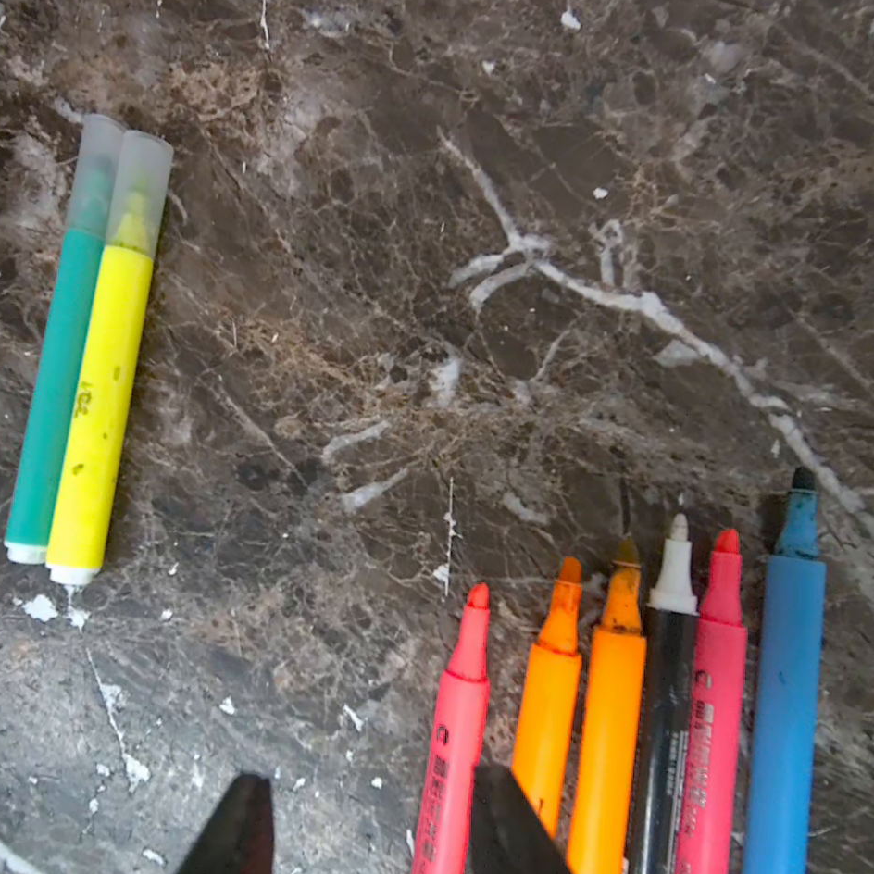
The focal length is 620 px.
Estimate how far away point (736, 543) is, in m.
0.189
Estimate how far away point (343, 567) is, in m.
0.200
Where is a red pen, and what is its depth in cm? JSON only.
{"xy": [456, 734], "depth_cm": 18.3}
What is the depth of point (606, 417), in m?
0.201
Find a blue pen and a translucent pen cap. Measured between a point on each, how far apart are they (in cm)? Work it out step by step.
Blue pen: pixel (795, 572), depth ≈ 18.4 cm
Translucent pen cap: pixel (147, 156), depth ≈ 19.8 cm
Offset in the image plane ≈ 23.1 cm
Depth offset = 19.8 - 18.4 = 1.4 cm
Distance = √(offset in the image plane² + depth offset²) = √(23.1² + 1.4²) = 23.1 cm
